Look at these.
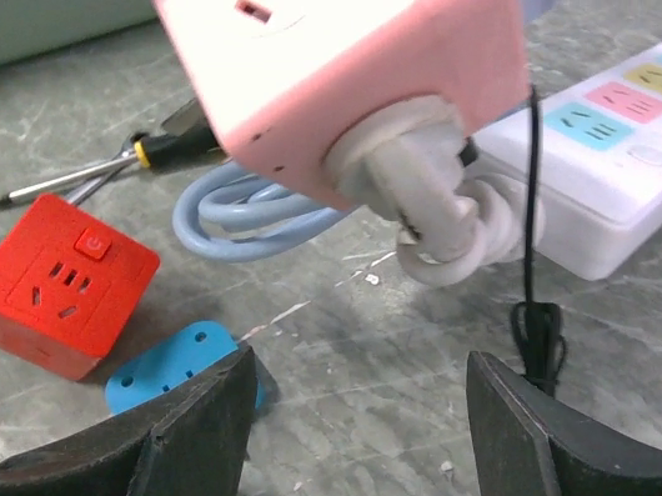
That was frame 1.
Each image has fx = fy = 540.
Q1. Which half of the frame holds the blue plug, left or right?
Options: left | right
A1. left

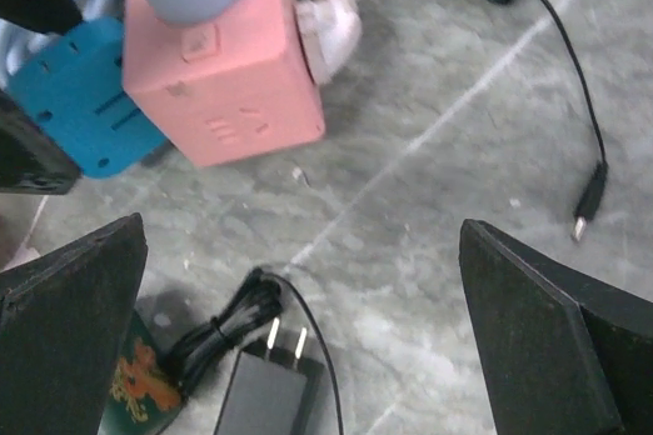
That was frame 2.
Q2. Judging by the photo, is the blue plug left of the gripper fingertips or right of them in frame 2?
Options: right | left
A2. left

